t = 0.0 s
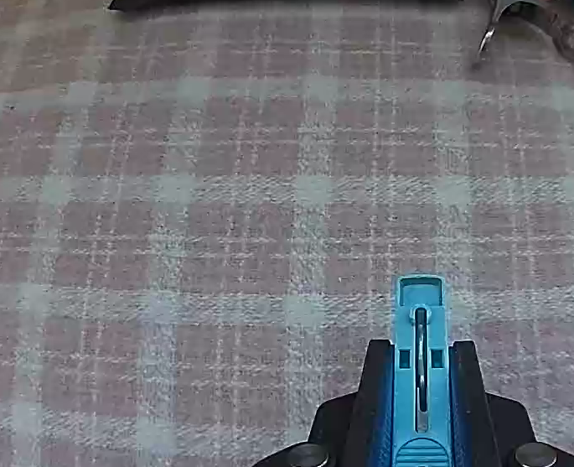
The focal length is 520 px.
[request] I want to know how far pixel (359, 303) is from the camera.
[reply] I'd estimate 154 millimetres.
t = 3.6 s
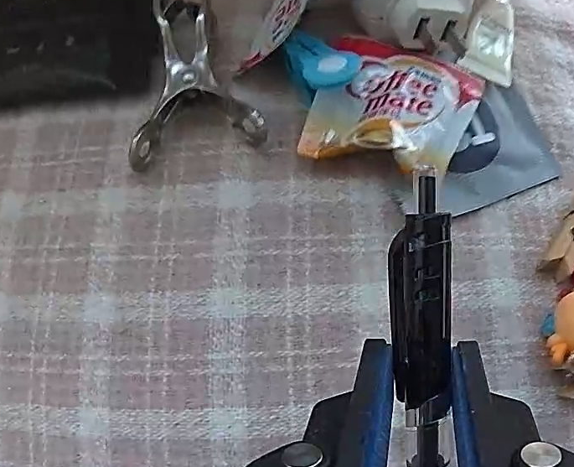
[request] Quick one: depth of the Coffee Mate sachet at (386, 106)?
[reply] Its depth is about 179 millimetres.
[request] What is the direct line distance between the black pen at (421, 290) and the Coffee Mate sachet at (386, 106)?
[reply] Approximately 96 millimetres.
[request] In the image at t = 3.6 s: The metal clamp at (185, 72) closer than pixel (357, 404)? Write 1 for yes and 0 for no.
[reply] 0
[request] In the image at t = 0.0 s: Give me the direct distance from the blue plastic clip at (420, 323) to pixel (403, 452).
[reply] Just about 32 millimetres.
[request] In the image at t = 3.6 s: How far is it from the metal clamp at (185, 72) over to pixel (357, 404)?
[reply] They're about 143 millimetres apart.
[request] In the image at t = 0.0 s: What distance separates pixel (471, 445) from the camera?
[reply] Looks like 80 millimetres.
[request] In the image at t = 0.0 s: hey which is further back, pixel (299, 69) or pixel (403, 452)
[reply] That would be pixel (299, 69).
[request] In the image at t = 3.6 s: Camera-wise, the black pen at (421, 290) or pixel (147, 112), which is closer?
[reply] It's the black pen at (421, 290).
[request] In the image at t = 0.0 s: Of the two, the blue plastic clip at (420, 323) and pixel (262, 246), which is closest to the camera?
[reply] The closer one is the blue plastic clip at (420, 323).
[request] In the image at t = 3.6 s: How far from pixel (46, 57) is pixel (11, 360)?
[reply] I'd say 126 millimetres.
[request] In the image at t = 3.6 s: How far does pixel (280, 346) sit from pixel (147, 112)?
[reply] I'd say 107 millimetres.
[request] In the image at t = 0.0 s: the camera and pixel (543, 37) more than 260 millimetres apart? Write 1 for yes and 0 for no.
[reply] 0
